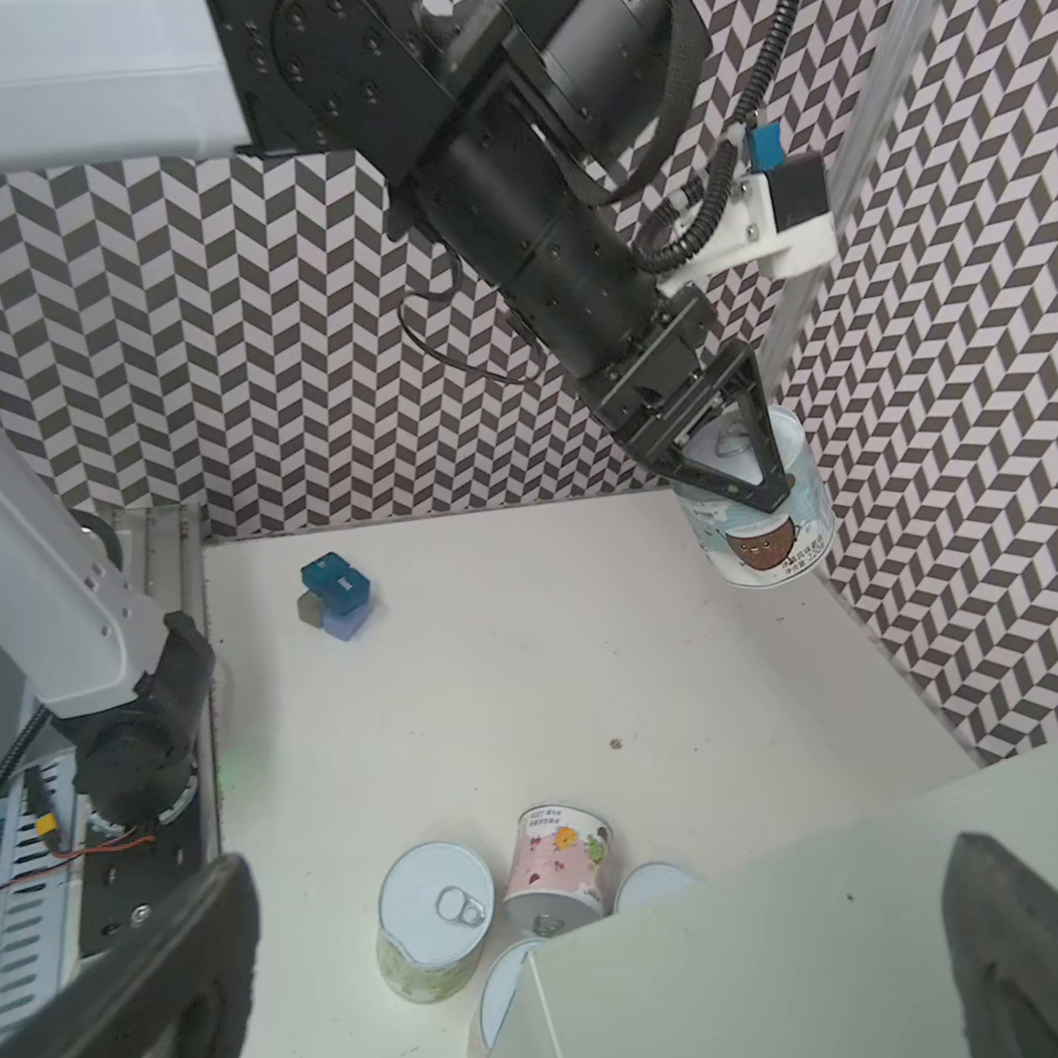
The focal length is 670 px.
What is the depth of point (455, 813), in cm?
54.5
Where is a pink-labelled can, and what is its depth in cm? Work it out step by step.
Pixel: (558, 868)
Edge pixels: (512, 863), (612, 881)
Apparent size = sqrt((612 - 512)**2 + (881 - 863)**2) = 102 px
Physical size ~ 7.2 cm
Depth = focal length * physical size / apparent size = 670 * 7.2 / 102 = 47.3 cm
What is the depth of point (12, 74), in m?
0.22
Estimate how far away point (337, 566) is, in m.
0.64
